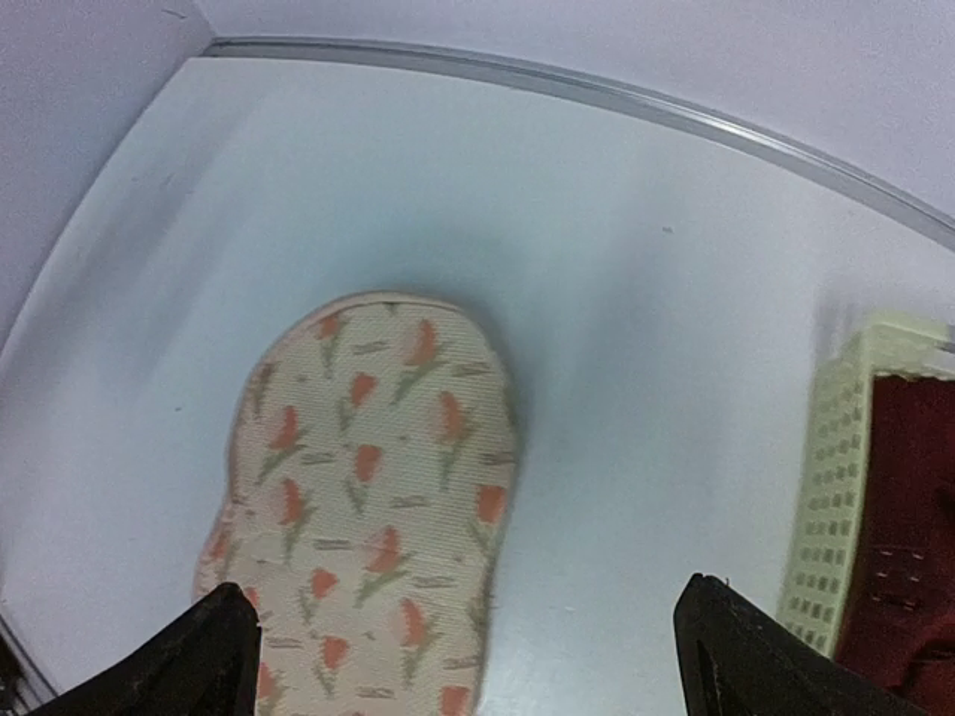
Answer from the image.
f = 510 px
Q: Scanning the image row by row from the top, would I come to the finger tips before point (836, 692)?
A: Yes.
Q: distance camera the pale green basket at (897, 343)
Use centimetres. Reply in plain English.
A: Maybe 21.6 centimeters.
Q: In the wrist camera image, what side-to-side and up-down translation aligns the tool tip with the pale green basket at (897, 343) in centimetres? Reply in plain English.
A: It needs 23.9 centimeters to the right and 0.0 centimeters up.
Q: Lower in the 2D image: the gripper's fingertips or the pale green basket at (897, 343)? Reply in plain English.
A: In the 2D image, the gripper's fingertips appear lower than the pale green basket at (897, 343).
